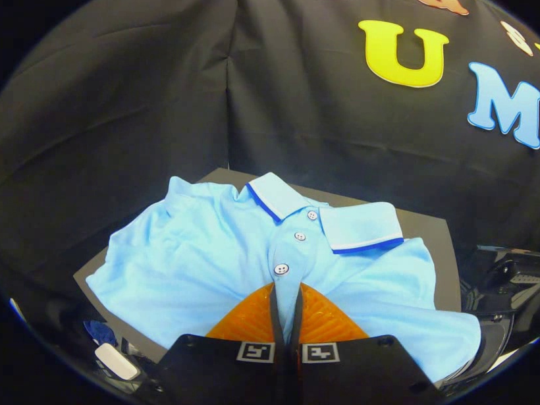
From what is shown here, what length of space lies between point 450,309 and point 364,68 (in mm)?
771

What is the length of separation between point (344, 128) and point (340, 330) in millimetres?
733

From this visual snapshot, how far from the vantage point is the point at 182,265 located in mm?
171

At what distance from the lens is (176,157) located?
0.684 metres

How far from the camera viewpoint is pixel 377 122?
24.36 inches

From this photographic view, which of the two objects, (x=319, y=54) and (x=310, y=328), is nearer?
(x=310, y=328)

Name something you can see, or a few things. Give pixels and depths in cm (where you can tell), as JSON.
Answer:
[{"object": "light blue polo shirt", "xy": [195, 263], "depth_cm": 17.3}, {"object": "small white tag", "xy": [116, 361]}]

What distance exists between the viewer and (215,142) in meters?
0.755

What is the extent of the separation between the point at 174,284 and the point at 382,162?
0.752 meters

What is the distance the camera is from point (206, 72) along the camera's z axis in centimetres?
60.1

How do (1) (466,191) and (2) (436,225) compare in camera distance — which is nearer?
(2) (436,225)

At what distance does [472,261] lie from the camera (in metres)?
0.626

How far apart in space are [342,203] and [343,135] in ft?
1.668

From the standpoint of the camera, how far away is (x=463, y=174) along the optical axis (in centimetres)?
53.1

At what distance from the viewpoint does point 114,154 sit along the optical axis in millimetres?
523

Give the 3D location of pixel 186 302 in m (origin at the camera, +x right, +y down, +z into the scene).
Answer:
(-0.065, 0.085, 0.137)

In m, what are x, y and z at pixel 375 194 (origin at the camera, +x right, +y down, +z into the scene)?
(0.399, -0.034, 0.754)

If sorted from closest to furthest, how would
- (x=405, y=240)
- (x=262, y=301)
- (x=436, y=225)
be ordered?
1. (x=262, y=301)
2. (x=405, y=240)
3. (x=436, y=225)
